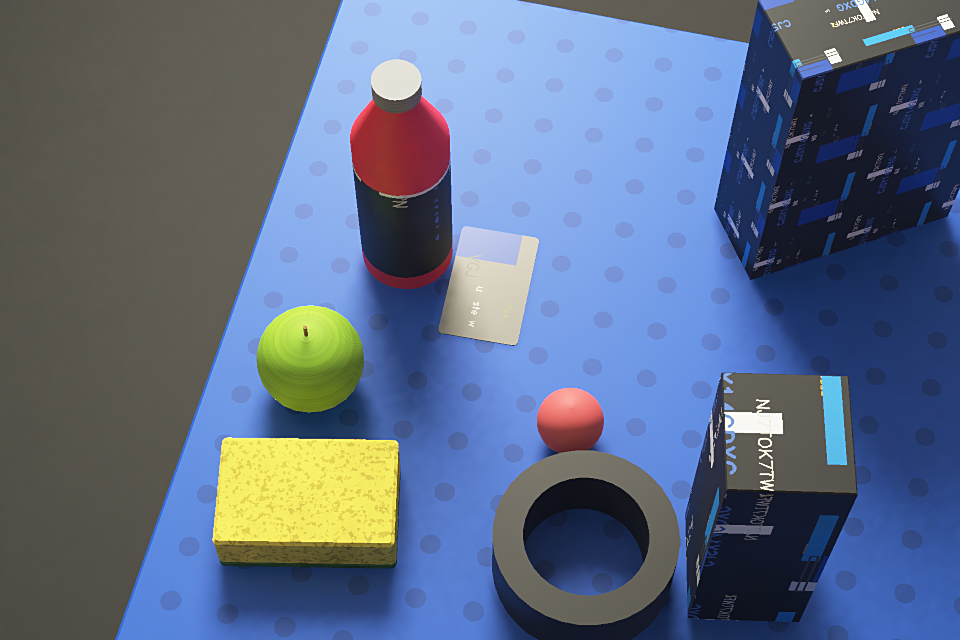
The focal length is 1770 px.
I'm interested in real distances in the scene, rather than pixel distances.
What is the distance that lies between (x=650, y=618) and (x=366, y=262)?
313 millimetres

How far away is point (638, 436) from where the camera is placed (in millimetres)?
1147

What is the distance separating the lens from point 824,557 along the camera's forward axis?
99.2 cm

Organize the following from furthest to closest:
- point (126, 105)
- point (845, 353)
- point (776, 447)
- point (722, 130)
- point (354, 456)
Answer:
point (126, 105), point (722, 130), point (845, 353), point (354, 456), point (776, 447)

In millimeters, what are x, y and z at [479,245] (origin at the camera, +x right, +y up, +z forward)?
(0, 51, 1217)

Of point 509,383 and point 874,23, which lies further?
point 509,383

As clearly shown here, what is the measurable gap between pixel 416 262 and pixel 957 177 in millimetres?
366

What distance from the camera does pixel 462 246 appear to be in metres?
1.217

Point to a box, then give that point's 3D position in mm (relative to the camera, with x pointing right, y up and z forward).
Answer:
[768,495], at (150, -91, 921)

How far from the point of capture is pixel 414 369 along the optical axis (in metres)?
1.171

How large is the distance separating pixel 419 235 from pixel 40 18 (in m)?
1.109

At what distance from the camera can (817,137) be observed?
107.0 cm

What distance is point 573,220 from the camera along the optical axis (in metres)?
1.228

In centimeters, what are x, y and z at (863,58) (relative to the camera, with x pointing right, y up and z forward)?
(22.0, 15.0, 101.5)

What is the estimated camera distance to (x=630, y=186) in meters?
1.242

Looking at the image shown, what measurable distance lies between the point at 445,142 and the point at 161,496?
819 mm

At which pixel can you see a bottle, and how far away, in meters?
(402, 180), 1.087 meters

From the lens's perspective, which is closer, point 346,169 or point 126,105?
point 346,169

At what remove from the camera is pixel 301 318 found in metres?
1.119
